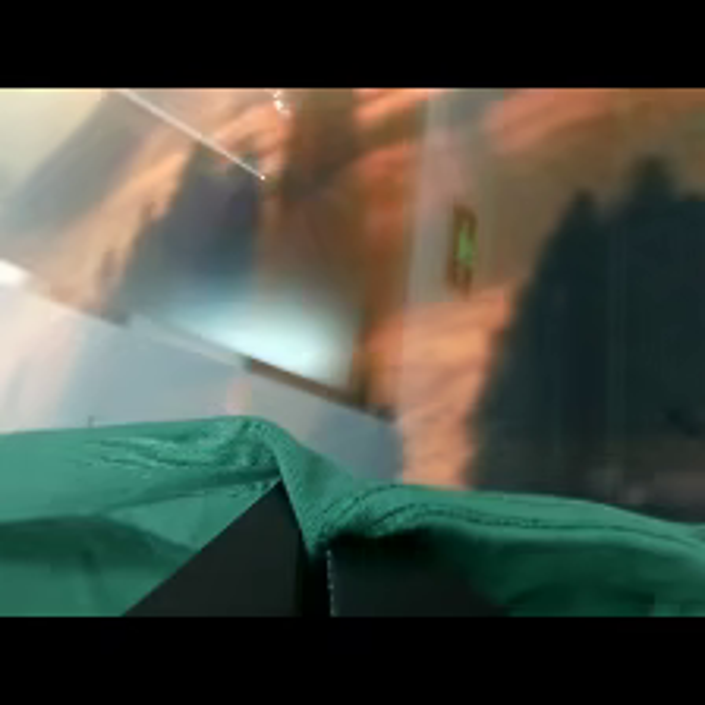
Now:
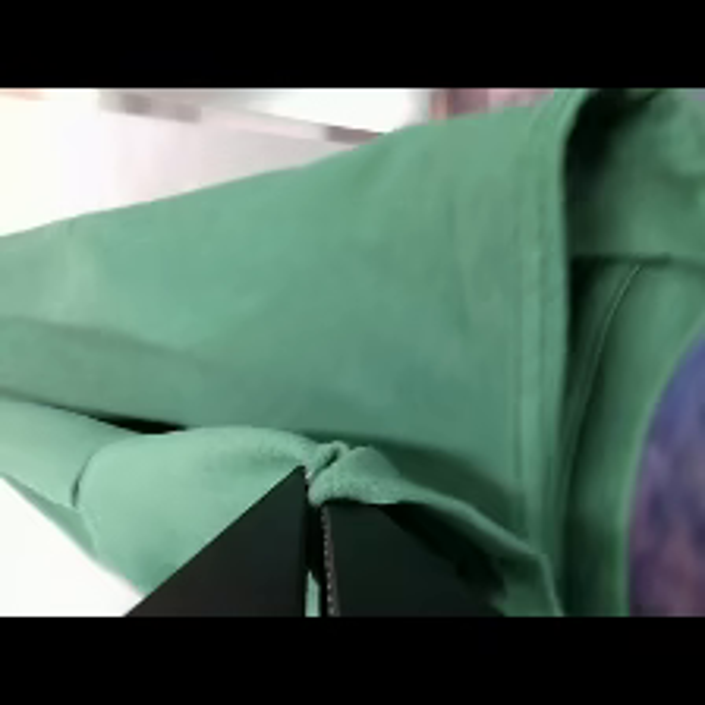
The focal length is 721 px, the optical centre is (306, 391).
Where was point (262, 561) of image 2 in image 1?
on the gripper
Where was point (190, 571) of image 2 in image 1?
on the gripper
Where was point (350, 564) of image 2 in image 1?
on the gripper
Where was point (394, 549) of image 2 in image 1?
on the gripper
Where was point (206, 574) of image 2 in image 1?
on the gripper
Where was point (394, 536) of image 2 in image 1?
on the gripper
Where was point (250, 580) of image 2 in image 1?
on the gripper
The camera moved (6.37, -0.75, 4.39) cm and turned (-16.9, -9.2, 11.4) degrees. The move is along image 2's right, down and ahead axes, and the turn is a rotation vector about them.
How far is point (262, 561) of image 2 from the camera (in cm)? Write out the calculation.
In image 1: it moves with the camera, so can't triangulate
Depth by eye: about 14.1 cm
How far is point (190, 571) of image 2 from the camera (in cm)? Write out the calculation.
In image 1: it moves with the camera, so can't triangulate
Depth by eye: about 13.4 cm
